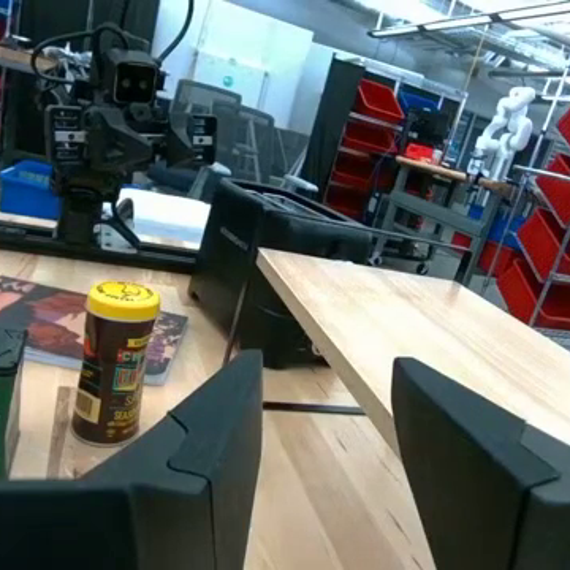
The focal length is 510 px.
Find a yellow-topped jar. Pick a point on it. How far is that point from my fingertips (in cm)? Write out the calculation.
Where the fingertips would meet: pixel (333, 375), depth ≈ 10.9 cm
Yellow-topped jar: pixel (124, 303), depth ≈ 33.5 cm
Ahead = object depth - fingertip depth = 33.5 - 10.9 = 22.6 cm
Right of the fingertips ≈ -11.5 cm
Down from the fingertips ≈ -0.9 cm
Total distance = √(ahead² + right² + down²) = √(22.6² + (-11.5)² + (-0.9)²) = 25.4 cm
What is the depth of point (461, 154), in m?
4.462
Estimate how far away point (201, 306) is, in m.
0.656
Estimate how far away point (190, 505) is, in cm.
5.0
